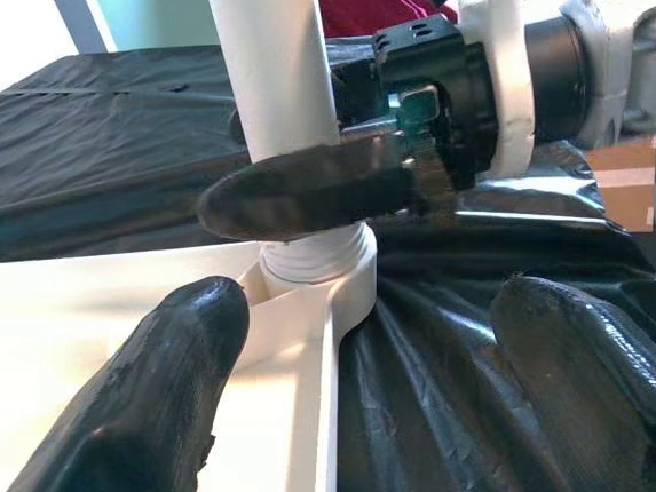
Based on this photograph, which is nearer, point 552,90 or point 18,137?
point 552,90

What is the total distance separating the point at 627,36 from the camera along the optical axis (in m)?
0.134

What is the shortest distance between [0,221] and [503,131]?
0.285 meters

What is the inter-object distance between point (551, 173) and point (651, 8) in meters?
0.127

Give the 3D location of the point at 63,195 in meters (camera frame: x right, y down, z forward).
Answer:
(-0.163, -0.031, 0.288)

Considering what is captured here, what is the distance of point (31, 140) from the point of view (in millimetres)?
375

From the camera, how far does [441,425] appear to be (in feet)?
0.515

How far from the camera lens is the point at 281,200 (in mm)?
146

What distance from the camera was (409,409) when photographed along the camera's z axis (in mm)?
163

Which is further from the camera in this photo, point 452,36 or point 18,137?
point 18,137

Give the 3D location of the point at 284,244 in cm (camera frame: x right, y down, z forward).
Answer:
(-1.7, -0.1, 18.2)

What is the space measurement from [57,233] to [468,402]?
0.247 meters

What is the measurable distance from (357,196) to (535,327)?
72 mm

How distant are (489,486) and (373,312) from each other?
0.271 feet

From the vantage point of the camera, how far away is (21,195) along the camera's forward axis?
0.301 metres

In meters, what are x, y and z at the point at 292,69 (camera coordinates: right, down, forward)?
(-0.011, -0.054, 0.143)

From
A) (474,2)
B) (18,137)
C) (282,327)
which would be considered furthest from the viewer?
(18,137)

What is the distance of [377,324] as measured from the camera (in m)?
0.198

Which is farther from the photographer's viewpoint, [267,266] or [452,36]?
[267,266]

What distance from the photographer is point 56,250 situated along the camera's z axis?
0.901 ft

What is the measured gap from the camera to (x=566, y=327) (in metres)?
0.076

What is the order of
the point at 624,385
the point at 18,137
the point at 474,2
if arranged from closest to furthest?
the point at 624,385 → the point at 474,2 → the point at 18,137

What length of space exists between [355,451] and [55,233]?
0.736 ft
